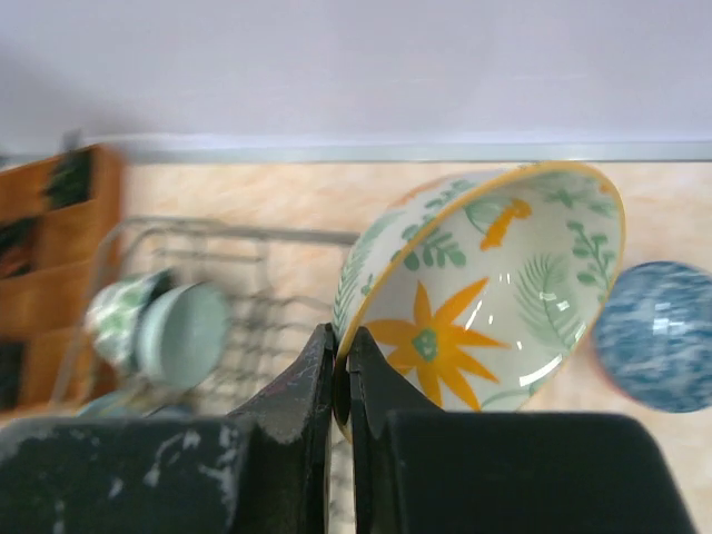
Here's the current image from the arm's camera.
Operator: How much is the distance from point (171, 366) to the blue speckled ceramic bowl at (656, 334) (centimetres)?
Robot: 45.7
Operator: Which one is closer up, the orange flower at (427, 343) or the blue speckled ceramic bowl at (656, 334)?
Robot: orange flower
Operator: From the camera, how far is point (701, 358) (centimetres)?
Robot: 35.1
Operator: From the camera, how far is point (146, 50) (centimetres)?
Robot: 44.7
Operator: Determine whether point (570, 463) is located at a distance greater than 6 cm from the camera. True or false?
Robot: false
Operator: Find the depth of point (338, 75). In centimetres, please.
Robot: 44.5
